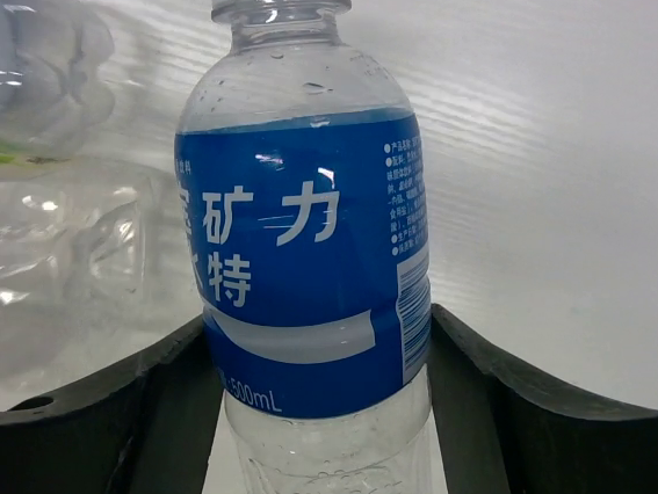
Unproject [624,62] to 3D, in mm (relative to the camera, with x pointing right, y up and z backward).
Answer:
(131, 82, -199)

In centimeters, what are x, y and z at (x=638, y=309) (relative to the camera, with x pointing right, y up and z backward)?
(16.4, -3.3, -23.5)

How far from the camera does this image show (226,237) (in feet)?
0.324

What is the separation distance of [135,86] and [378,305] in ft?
0.515

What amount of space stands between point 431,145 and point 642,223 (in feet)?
0.377

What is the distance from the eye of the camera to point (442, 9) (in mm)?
192

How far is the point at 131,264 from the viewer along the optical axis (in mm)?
222

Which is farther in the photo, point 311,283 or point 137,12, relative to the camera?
point 137,12

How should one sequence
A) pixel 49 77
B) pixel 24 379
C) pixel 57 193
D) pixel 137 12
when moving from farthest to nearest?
pixel 24 379 → pixel 57 193 → pixel 137 12 → pixel 49 77

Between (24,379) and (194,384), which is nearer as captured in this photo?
(194,384)

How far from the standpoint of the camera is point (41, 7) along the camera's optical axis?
5.98 inches

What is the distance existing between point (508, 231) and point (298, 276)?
0.510ft

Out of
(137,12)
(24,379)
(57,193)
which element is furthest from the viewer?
(24,379)

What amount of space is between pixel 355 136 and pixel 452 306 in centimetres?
15.9

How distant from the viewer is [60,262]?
22.1cm

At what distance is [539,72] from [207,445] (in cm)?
19.7

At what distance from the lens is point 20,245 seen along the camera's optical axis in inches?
8.59

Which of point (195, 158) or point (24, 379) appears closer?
point (195, 158)

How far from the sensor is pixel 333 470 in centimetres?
12.6

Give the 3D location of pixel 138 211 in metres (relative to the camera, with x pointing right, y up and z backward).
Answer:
(-0.088, 0.016, -0.215)

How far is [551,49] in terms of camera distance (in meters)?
0.197

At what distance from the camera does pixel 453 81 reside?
0.200 meters

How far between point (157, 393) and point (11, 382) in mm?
203
